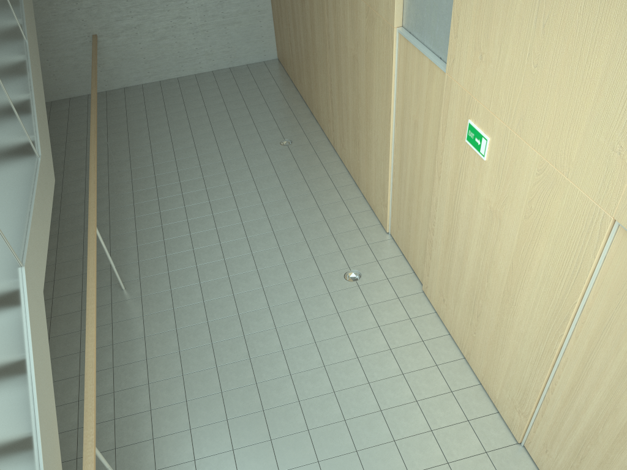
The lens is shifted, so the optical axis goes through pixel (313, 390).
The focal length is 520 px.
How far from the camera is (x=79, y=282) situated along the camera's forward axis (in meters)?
5.90

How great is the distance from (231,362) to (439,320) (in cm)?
205

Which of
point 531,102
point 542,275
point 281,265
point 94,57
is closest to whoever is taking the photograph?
point 531,102

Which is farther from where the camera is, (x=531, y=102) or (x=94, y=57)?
(x=94, y=57)

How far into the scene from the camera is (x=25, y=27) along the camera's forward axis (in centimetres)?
490

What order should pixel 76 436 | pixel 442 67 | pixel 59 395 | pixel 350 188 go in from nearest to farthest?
pixel 442 67 < pixel 76 436 < pixel 59 395 < pixel 350 188

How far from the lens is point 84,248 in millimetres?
6305

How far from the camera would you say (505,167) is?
3.33 metres

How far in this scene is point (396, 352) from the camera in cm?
485

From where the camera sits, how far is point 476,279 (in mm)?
4125

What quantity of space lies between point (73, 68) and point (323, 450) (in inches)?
345

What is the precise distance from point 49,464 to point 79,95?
8.91 meters

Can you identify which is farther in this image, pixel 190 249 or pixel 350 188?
pixel 350 188

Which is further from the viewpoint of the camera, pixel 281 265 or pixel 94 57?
pixel 94 57

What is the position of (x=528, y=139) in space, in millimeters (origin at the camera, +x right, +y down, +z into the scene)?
(1254, -1465, 3030)

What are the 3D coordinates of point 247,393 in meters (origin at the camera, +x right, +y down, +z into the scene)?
(-0.60, 0.03, 4.68)

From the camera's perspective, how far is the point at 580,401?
3.23m

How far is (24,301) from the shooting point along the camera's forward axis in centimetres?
326

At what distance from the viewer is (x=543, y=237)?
123 inches

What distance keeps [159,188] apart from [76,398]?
3.60 metres

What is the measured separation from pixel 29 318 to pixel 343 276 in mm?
3252

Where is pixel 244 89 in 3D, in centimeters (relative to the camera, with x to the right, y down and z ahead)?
(-118, -517, 892)

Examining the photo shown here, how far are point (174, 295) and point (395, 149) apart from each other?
2726mm
